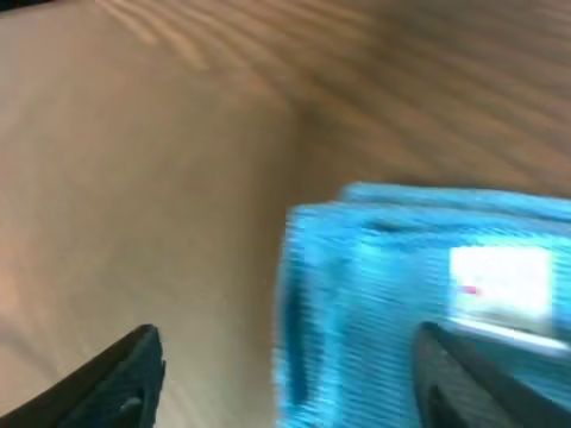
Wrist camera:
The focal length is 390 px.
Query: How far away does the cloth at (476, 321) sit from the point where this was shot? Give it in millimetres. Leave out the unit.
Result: 97
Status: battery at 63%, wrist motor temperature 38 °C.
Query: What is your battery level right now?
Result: 63%
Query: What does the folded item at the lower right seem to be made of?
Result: It seems to be made of soft, towel-like fabric.
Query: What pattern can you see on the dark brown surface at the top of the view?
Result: It has streaky lighter and darker brown bands, like wood grain.
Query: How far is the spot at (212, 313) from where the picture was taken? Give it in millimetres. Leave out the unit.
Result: 176
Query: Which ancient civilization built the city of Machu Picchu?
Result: The Inca
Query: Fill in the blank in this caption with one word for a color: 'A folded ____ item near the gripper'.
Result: Blue
